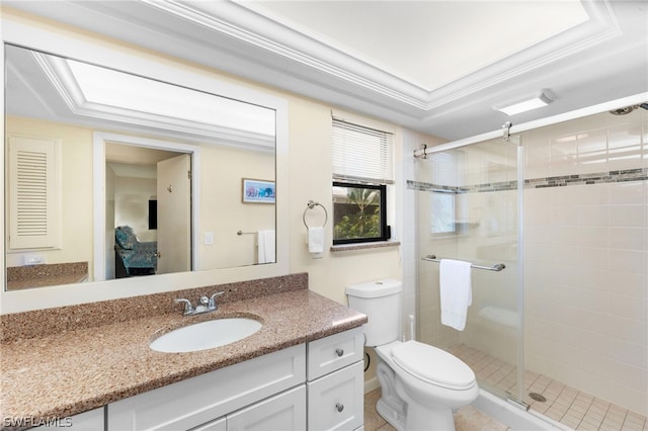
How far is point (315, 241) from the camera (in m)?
1.717
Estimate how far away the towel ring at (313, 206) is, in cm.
177.8
